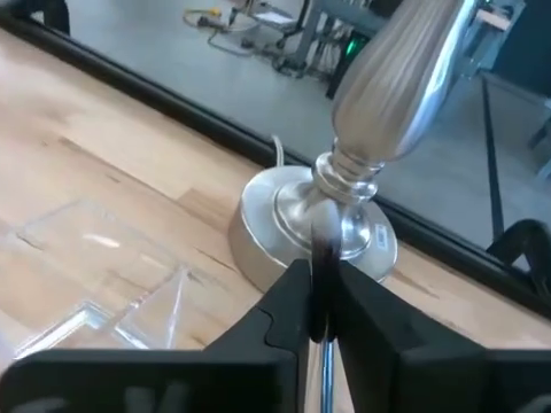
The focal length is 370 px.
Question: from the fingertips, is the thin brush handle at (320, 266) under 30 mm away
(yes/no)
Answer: yes

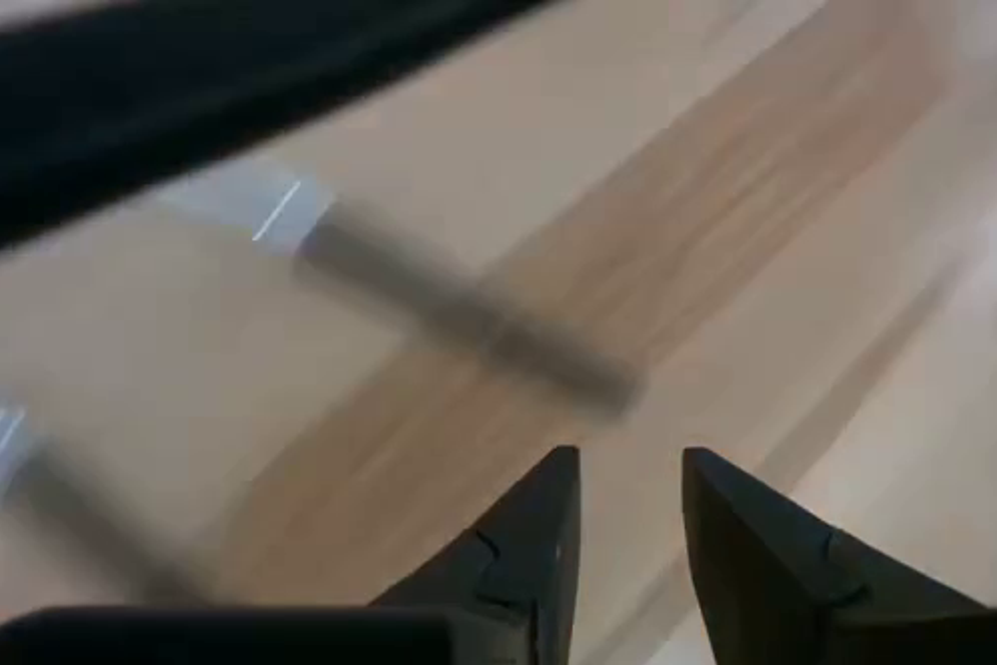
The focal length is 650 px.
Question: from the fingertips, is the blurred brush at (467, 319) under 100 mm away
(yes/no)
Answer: yes

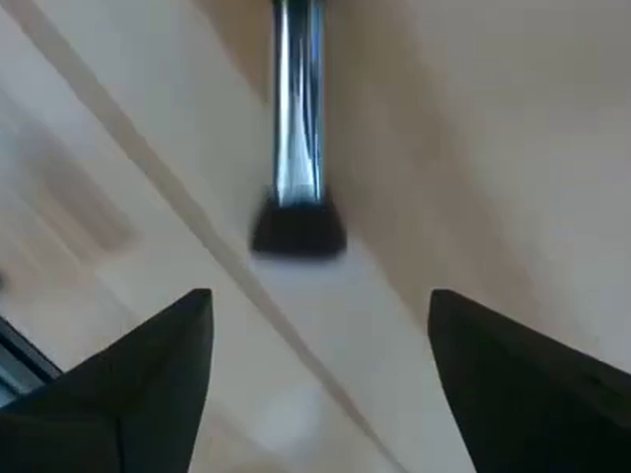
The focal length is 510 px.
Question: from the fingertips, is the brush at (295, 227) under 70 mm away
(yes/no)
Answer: yes

